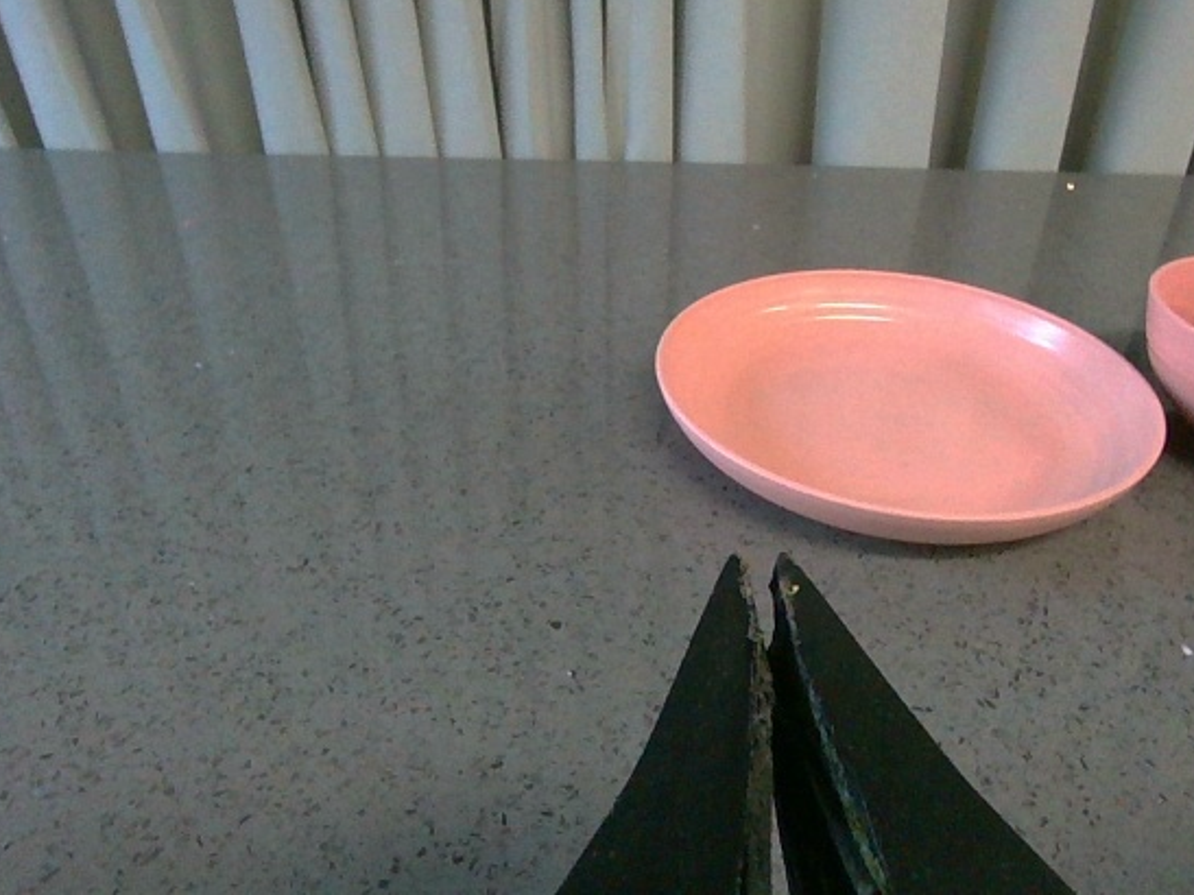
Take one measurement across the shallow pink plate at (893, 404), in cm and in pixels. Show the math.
True size ≈ 18.3 cm
Edge pixels: (657, 365), (1161, 449)
Size in the image = √((1161 - 657)² + (449 - 365)²) = 511 px
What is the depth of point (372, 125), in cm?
70.4
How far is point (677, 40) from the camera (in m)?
0.675
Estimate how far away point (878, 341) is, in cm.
41.1
